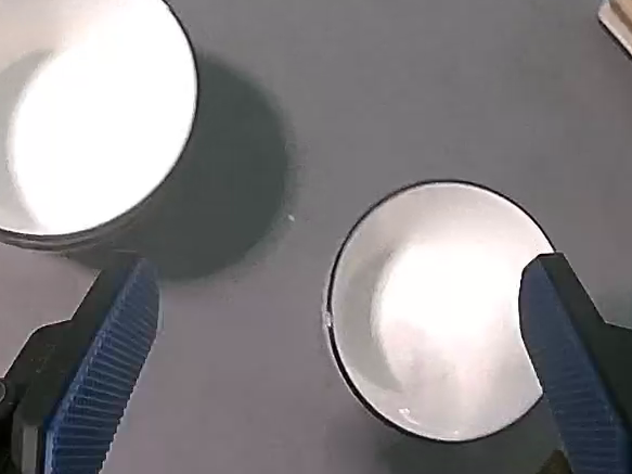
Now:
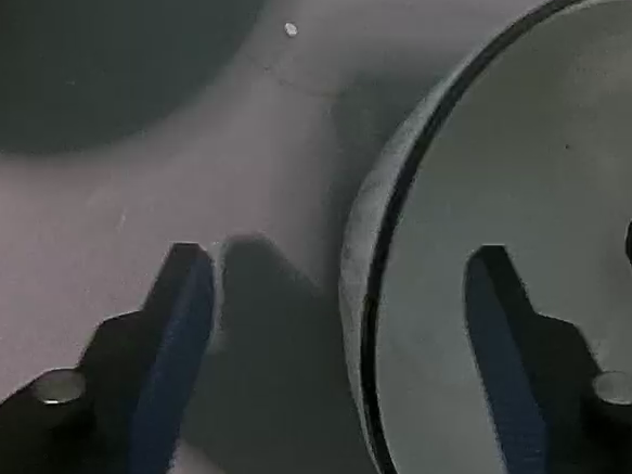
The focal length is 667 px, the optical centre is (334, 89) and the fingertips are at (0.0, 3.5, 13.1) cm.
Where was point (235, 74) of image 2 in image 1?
[265, 244]
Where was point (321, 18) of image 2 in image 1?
[308, 211]
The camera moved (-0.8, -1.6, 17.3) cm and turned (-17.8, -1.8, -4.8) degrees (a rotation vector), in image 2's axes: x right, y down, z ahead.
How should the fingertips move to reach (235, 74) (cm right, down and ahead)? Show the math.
In image 1: (265, 244)
Lens distortion: too large to triangulate
Estimated depth: about 11.9 cm
Right of the camera = (x - centre x) * depth / focal length = (235 - 334) * 11.9 / 667 = -1.8 cm
Down from the camera = (y - centre y) * depth / focal length = (74 - 89) * 11.9 / 667 = -0.3 cm
Offset = (right, down, depth) - fingertips = (-1.8, -0.3, 11.9) - (0.0, 3.5, 13.1) = (-1.8, -3.8, -1.2) cm
Would the fingertips close on that exact spot? no
